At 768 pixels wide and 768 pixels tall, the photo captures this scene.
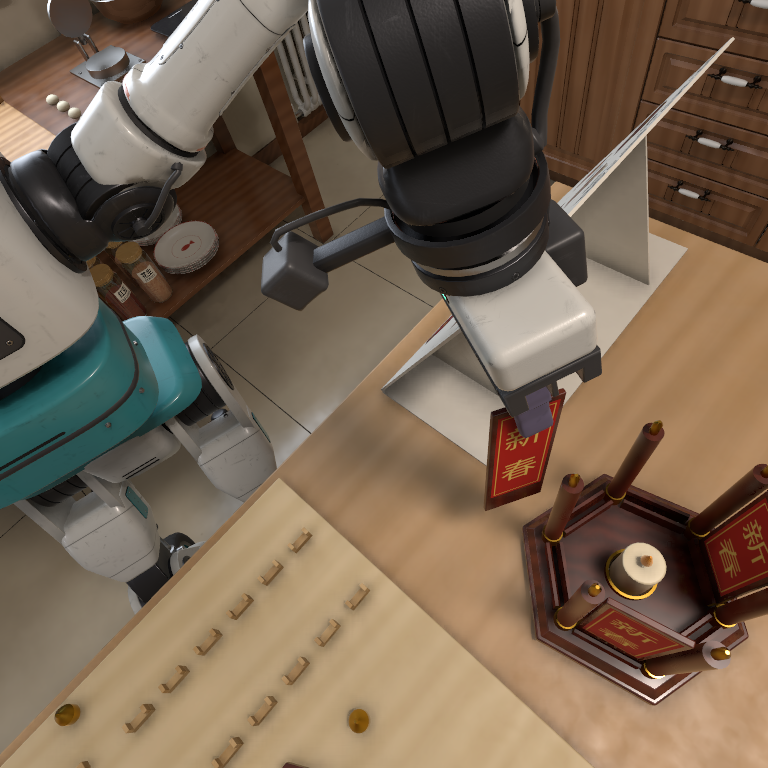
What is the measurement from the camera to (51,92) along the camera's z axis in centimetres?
138.7

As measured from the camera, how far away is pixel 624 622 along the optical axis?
37.4 centimetres

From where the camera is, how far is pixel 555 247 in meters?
0.243

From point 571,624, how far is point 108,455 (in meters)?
0.680

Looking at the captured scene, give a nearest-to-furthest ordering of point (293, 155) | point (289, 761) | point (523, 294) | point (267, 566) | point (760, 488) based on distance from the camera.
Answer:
1. point (523, 294)
2. point (760, 488)
3. point (289, 761)
4. point (267, 566)
5. point (293, 155)

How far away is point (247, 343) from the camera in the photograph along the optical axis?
1857mm

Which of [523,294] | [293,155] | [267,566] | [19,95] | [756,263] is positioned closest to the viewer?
[523,294]

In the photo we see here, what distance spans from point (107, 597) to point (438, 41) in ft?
5.548

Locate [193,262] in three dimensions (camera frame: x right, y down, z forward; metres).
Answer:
(-0.624, -0.398, 1.722)

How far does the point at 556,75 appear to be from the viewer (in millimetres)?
1625

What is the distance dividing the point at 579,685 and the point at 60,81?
1.773m

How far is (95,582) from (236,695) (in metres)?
1.218

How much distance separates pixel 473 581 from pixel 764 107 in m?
1.452

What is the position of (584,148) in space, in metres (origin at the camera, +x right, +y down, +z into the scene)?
(0.664, -0.780, 1.742)

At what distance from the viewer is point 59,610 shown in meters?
1.477

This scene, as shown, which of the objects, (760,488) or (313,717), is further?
(313,717)

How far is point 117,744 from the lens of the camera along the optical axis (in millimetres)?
518

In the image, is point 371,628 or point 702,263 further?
point 702,263

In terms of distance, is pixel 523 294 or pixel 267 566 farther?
pixel 267 566

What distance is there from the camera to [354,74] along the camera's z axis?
0.506ft

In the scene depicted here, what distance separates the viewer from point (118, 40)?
147.9 cm

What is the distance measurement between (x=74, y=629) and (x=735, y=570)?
1.608m

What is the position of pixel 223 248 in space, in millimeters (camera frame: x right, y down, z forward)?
(-550, -465, 1804)
